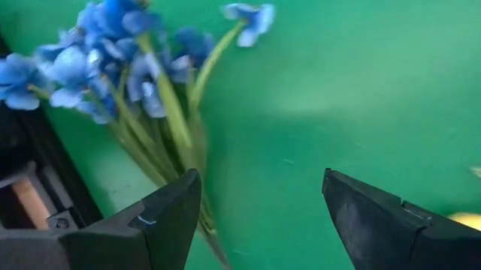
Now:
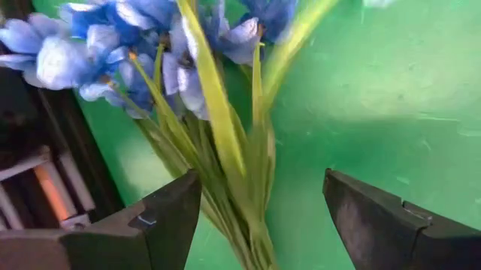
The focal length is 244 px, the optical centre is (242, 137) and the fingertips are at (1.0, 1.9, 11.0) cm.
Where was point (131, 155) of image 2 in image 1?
[101, 166]
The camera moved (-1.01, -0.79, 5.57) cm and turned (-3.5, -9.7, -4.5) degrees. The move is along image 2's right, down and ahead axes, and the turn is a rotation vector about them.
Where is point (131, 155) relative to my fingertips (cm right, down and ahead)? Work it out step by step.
In image 1: (101, 166)
Lens distortion: small
Without the rotation = (101, 166) rotated by (3.5, 9.7, 4.5) degrees = (151, 141)
Disparity in x = 151 - 131 = 20 px
Pixels from centre = 151 - 242 = -91 px
Depth = (focal length × move right - pixels from centre × move ahead) / disparity = (244 × (-1.01) - (-91) × 5.57) / 20 = (-246.44 - (-506.87)) / 20 = 260.43 / 20 = 13.0 cm
Right of the camera = (x - centre x) × depth / focal length = (131 - 242) × 13.0 / 244 = -5.9 cm
Down from the camera = (y - centre y) × depth / focal length = (155 - 137) × 13.0 / 244 = 1.0 cm
Offset = (right, down, depth) - fingertips = (-5.9, 1.0, 13.0) - (1.0, 1.9, 11.0) = (-6.9, -0.9, 2.0) cm
Would the fingertips close on that exact spot? no
